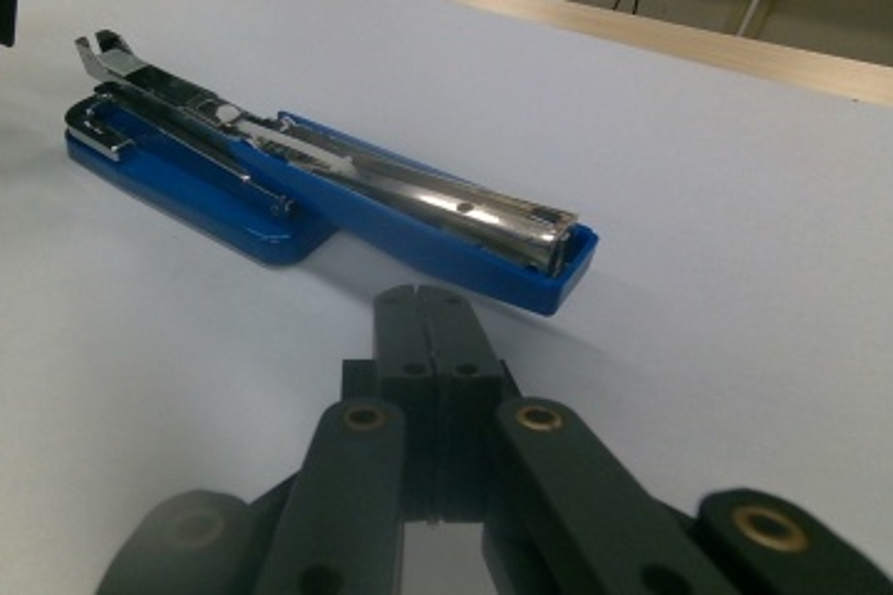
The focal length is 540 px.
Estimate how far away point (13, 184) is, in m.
0.216
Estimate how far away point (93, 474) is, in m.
0.132
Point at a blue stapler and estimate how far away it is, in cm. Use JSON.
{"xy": [269, 179], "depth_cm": 17.2}
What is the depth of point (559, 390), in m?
0.142
